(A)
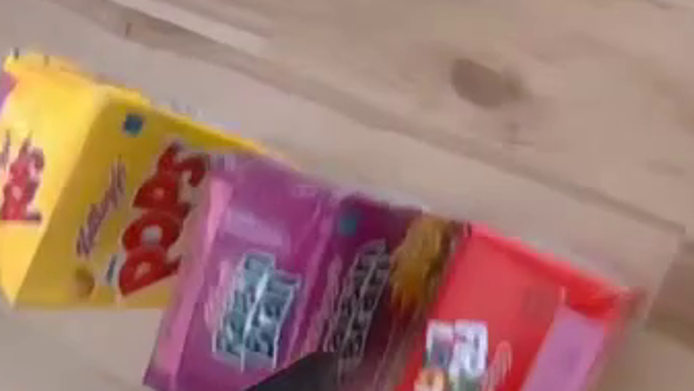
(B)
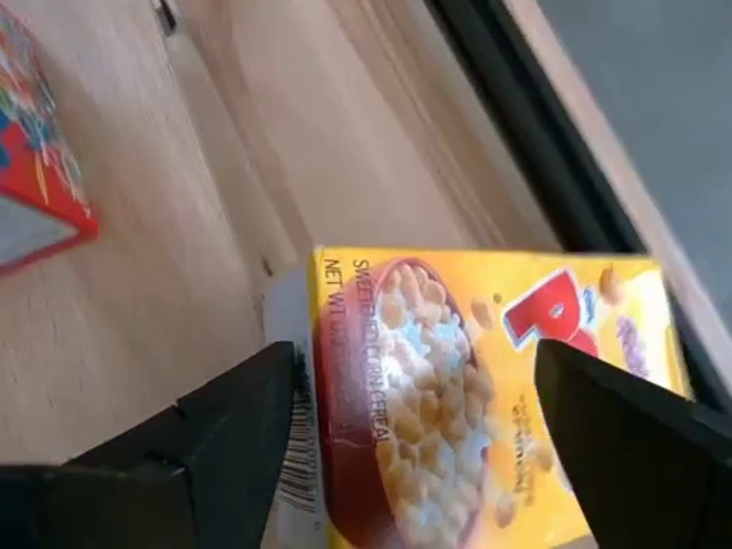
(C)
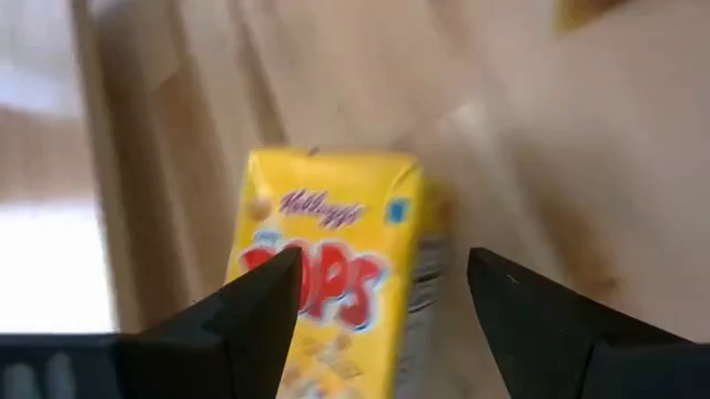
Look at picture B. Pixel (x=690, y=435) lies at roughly 6.3 cm from the camera.
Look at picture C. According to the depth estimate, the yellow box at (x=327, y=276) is 12.5 cm from the camera.
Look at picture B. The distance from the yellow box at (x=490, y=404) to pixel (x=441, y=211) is 10.0 cm.
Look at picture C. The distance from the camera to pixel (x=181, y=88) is 22.8 cm.
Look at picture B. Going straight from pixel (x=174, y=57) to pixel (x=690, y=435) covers 20.6 cm.
